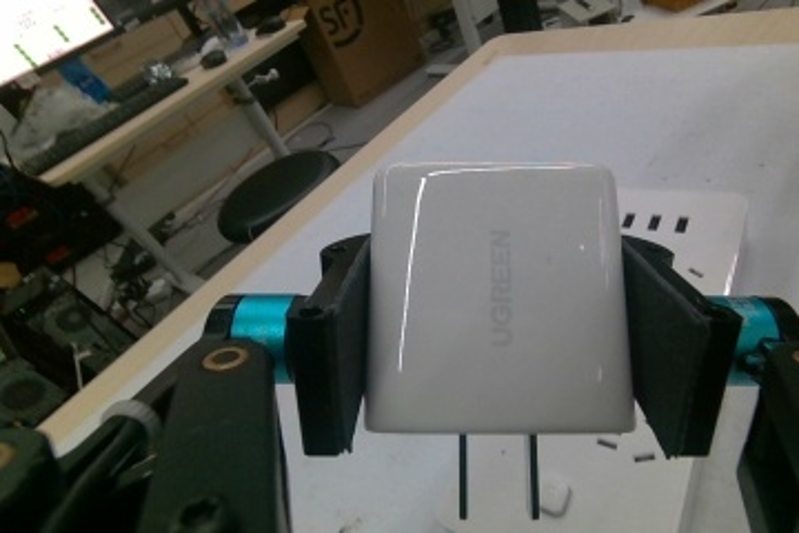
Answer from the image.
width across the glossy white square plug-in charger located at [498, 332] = 4.2 cm
